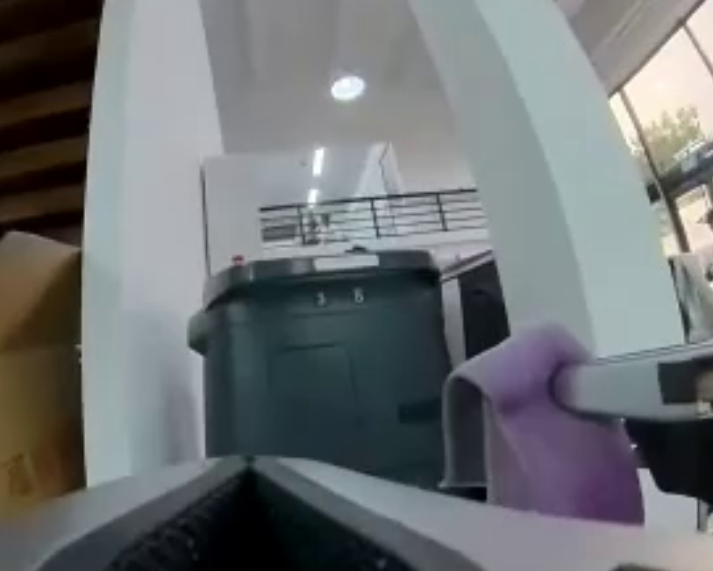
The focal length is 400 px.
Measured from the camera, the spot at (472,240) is 6.412 m away.
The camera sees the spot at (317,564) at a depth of 0.082 m.
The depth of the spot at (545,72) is 0.690 m.
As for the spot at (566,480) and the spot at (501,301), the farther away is the spot at (501,301).
